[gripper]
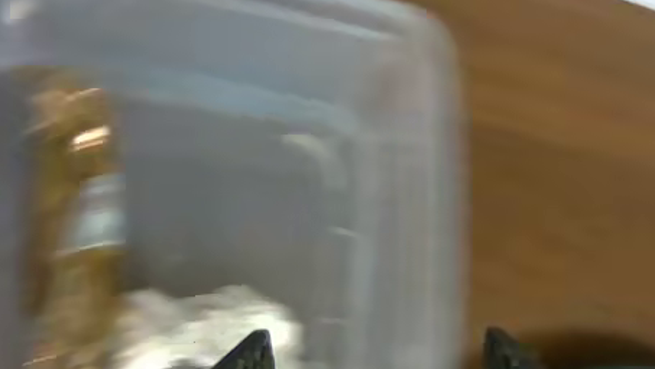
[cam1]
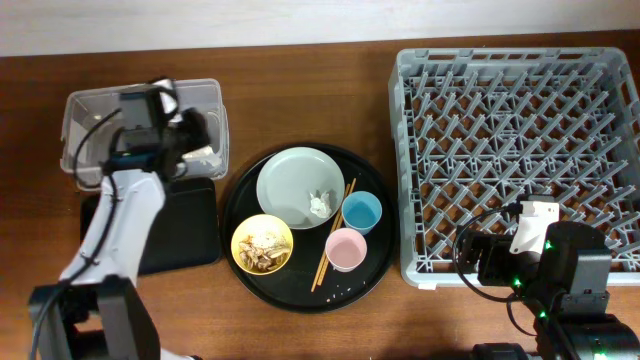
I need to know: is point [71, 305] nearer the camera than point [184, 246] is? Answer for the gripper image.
yes
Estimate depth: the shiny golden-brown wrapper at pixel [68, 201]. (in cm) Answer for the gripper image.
roughly 22.1 centimetres
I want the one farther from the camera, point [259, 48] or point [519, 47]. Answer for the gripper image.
point [519, 47]
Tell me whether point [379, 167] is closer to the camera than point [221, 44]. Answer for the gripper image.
no
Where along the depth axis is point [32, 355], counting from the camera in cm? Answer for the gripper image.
roughly 22.2 centimetres
